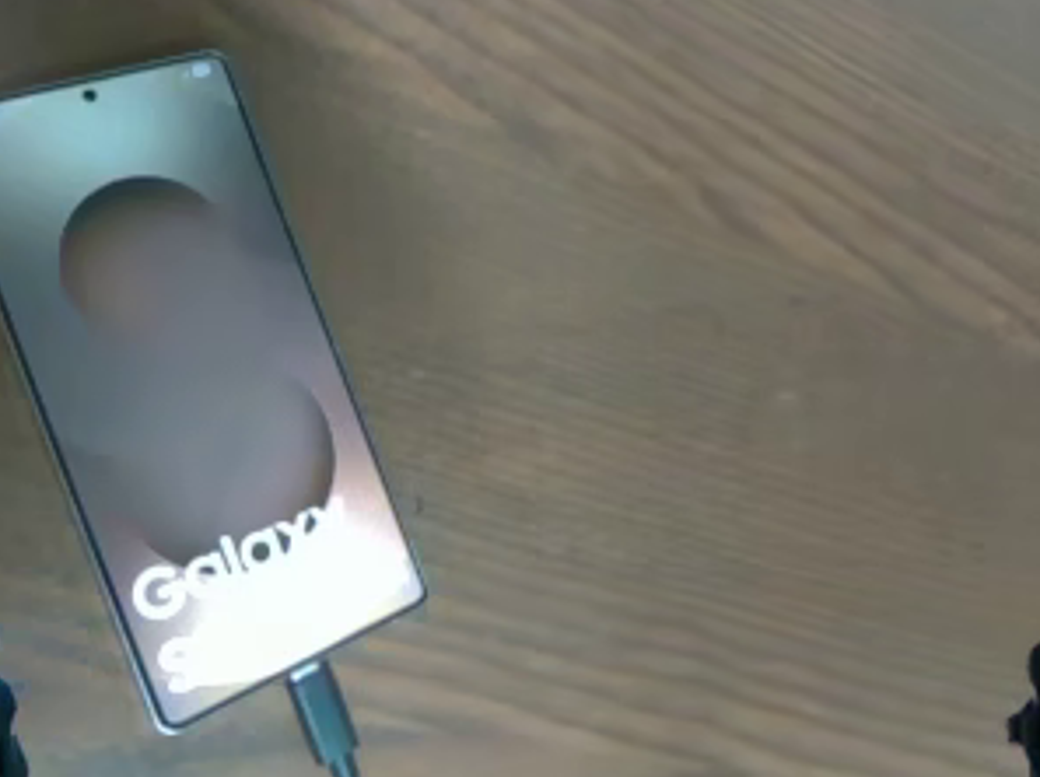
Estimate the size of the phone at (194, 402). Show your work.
Physical size ≈ 16.0 cm
Endpoints: (73, 80), (294, 667)
Apparent size = √((294 - 73)² + (667 - 80)²) = 627 px
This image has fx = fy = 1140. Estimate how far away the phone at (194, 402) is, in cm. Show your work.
Distance from the camera = focal length × physical size / apparent size = 1140 × 16.0 / 627 = 29.1 cm
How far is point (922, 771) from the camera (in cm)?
40.6
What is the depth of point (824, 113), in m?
0.446
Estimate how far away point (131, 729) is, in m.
0.275
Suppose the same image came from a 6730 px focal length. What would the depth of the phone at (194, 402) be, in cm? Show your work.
Distance from the camera = focal length × physical size / apparent size = 6730 × 16.0 / 627 = 171.7 cm
